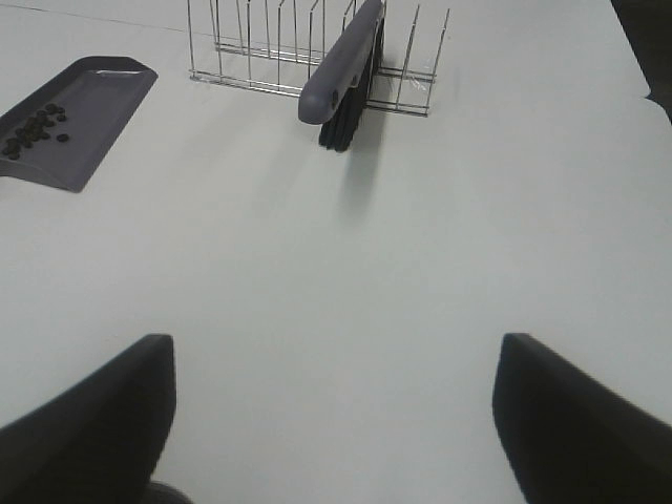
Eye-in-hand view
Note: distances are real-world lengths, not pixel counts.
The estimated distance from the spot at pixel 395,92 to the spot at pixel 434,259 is 11 inches.
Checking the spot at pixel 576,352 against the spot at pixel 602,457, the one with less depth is the spot at pixel 602,457.
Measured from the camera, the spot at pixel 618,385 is 16 inches away.
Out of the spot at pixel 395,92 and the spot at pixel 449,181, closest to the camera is the spot at pixel 449,181.
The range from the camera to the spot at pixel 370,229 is 20 inches.
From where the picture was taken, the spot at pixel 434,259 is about 19 inches away.
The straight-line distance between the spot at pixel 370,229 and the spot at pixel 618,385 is 9 inches.
